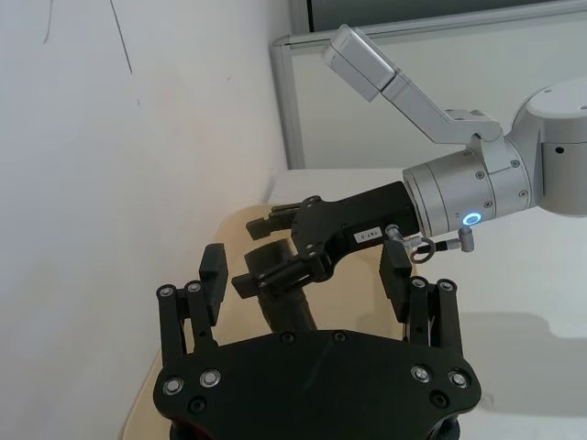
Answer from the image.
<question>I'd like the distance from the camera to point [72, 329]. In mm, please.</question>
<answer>approximately 255 mm</answer>
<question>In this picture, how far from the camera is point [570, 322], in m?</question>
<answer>approximately 0.398 m</answer>
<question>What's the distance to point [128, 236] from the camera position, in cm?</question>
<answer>approximately 30.7 cm</answer>
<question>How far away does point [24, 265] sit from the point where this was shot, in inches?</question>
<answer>approximately 8.5 in</answer>
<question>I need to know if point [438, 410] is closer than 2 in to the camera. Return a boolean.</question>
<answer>false</answer>
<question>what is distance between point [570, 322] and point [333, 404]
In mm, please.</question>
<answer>approximately 428 mm</answer>
